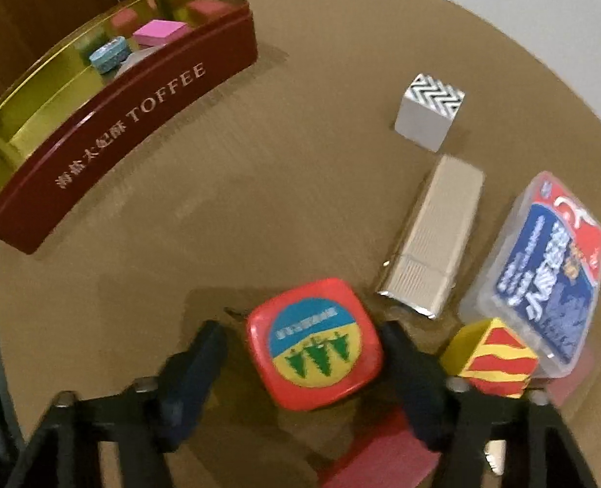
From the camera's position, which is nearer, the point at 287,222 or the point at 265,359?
the point at 265,359

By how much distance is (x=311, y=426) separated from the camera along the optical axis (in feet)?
0.382

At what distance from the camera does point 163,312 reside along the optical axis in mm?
137

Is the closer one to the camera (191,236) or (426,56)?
(191,236)

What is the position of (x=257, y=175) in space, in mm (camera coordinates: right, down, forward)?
(-24, -38, 164)

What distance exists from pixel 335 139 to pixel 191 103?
4.29 inches

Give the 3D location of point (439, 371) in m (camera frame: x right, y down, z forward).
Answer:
(0.042, 0.039, 0.079)

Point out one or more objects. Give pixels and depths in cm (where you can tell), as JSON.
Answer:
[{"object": "red block", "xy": [374, 478]}, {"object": "silver bar", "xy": [437, 238], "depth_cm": 12.6}, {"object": "zigzag-topped white cube", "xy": [430, 113], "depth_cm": 14.2}, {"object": "blue label", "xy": [543, 268]}, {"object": "red square tape measure", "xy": [313, 346], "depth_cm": 10.4}, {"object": "yellow-and-red striped block", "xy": [491, 357]}]

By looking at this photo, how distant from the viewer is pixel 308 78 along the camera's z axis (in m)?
0.195

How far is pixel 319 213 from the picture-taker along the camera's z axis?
0.154m

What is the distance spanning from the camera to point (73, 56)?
20.5cm

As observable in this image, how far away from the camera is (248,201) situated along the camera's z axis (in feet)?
0.518

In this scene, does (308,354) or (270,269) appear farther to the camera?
(270,269)

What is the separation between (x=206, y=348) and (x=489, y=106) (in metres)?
0.250

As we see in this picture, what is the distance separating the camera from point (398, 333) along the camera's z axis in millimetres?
102

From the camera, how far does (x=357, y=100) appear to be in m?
0.185

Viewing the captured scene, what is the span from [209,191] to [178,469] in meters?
0.151

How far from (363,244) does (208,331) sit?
0.084 metres
